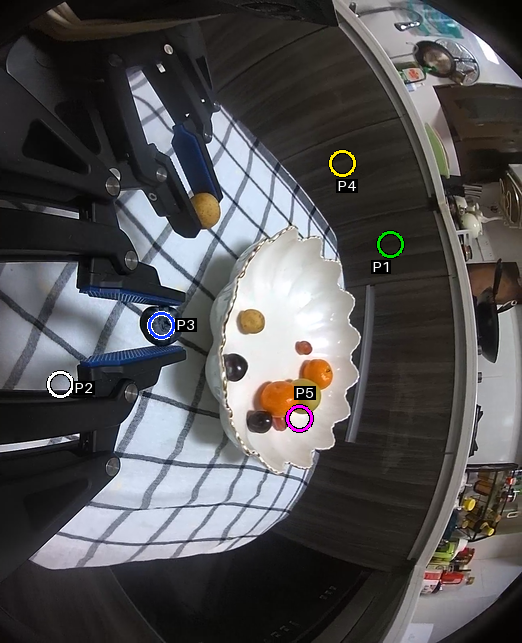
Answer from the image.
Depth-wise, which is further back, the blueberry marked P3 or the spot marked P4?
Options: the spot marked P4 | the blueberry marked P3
the spot marked P4
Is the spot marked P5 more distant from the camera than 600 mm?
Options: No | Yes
No
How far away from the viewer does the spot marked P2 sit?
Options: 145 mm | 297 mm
145 mm
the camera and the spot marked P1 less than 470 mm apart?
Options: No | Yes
No
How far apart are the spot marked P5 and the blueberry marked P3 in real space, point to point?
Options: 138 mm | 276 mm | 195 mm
276 mm
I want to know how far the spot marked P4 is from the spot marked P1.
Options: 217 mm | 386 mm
386 mm
